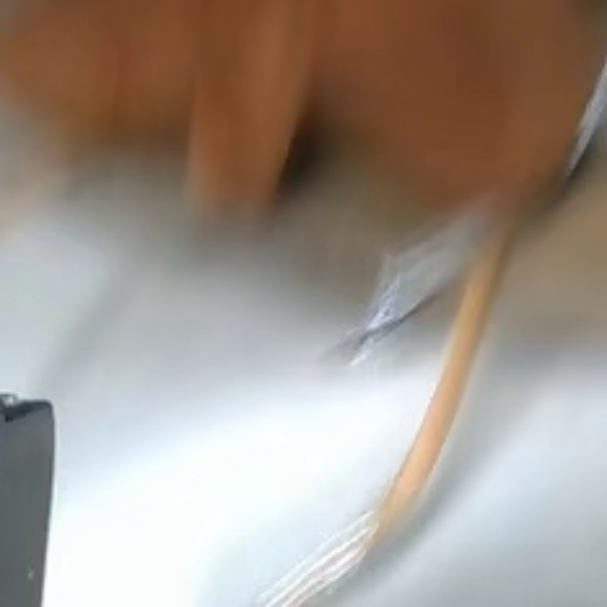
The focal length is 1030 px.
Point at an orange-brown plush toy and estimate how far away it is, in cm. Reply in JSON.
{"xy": [146, 58], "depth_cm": 16.6}
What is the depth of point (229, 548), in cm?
15.7
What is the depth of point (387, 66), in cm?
16.5
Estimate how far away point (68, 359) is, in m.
0.185
